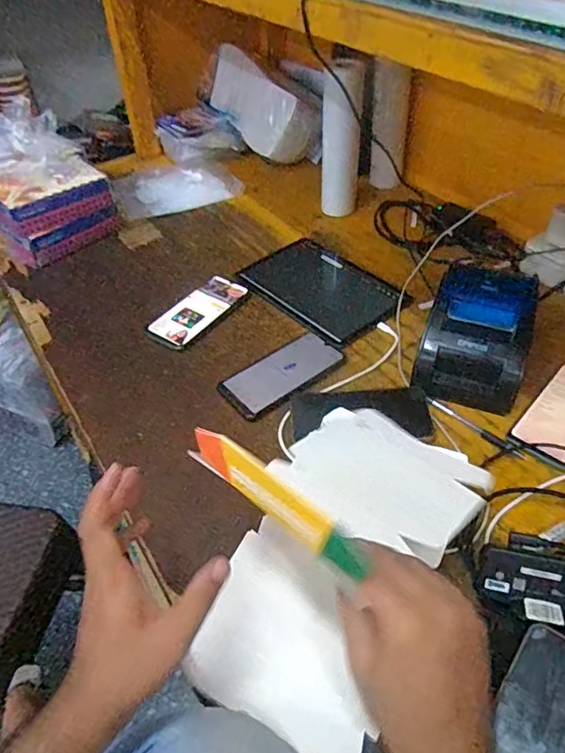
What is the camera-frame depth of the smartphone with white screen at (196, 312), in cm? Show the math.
Edges: (161, 342), (237, 283)
Real span parallel to the image plane: about 14.9 cm
Span in the image = sqrt((237 - 161)^2 + (342 - 283)^2) = 96 px
Focal length: about 530 px
Depth = focal length * real span / span in the image = 530 * 14.9 / 96 = 82.3 cm
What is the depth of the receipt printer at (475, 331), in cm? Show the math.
Edges: (496, 270), (461, 405)
Real span parallel to the image plane: about 17.8 cm
Span in the image = sqrt((496 - 461)^2 + (405 - 270)^2) = 139 px
Depth = focal length * real span / span in the image = 530 * 17.8 / 139 = 67.9 cm
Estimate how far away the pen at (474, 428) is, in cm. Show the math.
Edges: (427, 401), (521, 454)
Real span parallel to the image plane: about 13.1 cm
Span in the image = sqrt((521 - 427)^2 + (454 - 401)^2) = 108 px
Depth = focal length * real span / span in the image = 530 * 13.1 / 108 = 64.3 cm
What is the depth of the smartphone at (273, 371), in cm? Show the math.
Edges: (233, 406), (329, 344)
Real span parallel to the image plane: about 15.6 cm
Span in the image = sqrt((329 - 233)^2 + (406 - 344)^2) = 114 px
Depth = focal length * real span / span in the image = 530 * 15.6 / 114 = 72.5 cm
